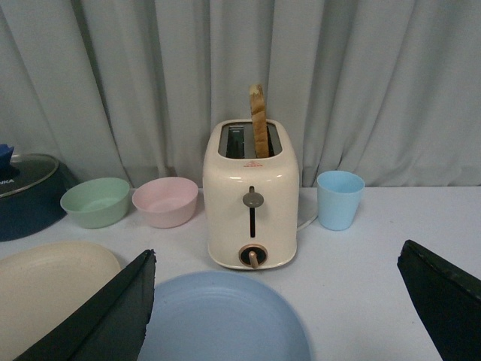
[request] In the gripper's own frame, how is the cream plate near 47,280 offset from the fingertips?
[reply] Move the gripper 28.2 centimetres left, 25.7 centimetres down and 21.8 centimetres forward.
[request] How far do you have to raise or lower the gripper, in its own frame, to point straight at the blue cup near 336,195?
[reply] The up/down offset of the blue cup near 336,195 from the tool axis, in the end effector's frame, is 17.8 centimetres down.
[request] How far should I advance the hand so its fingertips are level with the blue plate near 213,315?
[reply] 15.9 centimetres ahead.
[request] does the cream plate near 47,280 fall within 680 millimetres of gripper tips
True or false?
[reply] true
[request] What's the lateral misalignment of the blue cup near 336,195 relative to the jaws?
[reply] For the blue cup near 336,195: 13.9 centimetres right.
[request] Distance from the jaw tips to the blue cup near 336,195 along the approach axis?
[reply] 31.7 centimetres forward.
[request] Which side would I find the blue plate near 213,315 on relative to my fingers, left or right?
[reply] Confirmed: left.
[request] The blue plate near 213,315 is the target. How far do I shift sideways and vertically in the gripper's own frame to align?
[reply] In the end effector's frame, pointing the fingers straight at the blue plate near 213,315 calls for a shift of 4.3 centimetres left and 25.2 centimetres down.
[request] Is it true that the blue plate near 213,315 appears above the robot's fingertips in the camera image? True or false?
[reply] False.
